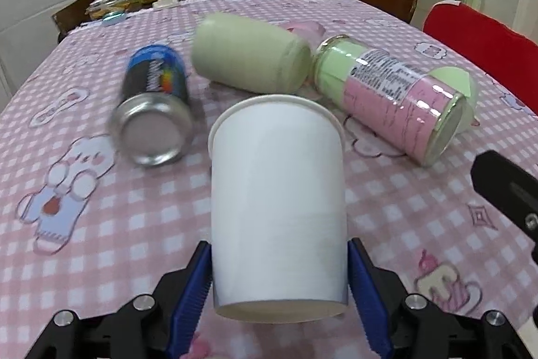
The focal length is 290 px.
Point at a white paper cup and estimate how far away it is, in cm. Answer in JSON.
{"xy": [278, 200], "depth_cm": 10.3}
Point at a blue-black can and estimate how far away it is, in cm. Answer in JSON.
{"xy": [156, 104], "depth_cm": 17.5}
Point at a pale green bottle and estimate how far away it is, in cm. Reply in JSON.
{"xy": [250, 53], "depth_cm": 24.7}
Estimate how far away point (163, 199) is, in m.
0.19
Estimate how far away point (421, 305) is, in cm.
6.9
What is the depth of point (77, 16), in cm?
64.1
